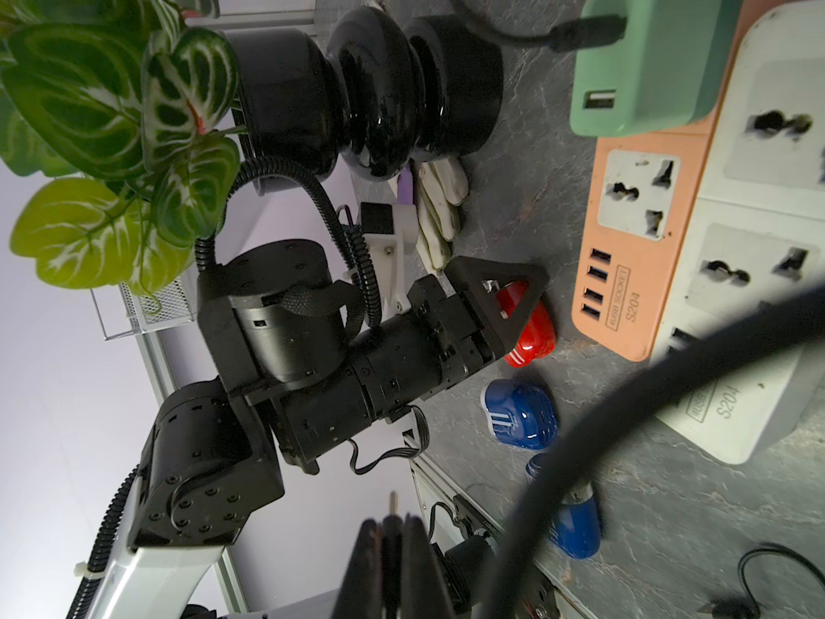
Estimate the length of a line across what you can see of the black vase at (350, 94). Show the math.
Real size ≈ 17.8 cm
Edge pixels: (240, 104), (502, 82)
Apparent size = √((502 - 240)² + (104 - 82)²) = 263 px
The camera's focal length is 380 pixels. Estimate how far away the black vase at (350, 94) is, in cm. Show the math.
Distance from the camera = focal length · real size / apparent size = 380 · 17.8 / 263 = 25.7 cm
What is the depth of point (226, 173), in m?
0.161
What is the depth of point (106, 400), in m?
0.601
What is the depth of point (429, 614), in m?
0.063
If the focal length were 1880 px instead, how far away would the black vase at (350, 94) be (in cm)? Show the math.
Distance from the camera = focal length · real size / apparent size = 1880 · 17.8 / 263 = 127.2 cm
